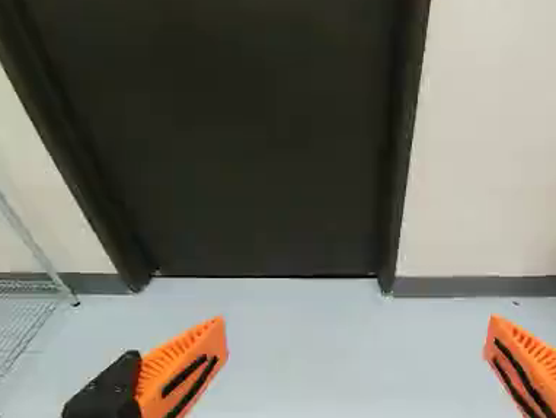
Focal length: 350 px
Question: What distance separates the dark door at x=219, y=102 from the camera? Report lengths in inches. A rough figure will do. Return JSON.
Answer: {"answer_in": 39}

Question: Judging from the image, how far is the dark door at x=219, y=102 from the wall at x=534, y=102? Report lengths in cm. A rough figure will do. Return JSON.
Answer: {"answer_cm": 80}

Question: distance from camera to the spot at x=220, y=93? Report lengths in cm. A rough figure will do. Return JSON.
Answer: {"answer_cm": 98}

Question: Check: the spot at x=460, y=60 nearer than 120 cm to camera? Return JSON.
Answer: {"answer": true}

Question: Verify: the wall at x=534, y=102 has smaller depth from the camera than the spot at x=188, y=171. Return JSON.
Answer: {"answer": true}

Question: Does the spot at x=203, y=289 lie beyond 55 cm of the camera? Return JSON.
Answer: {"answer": true}

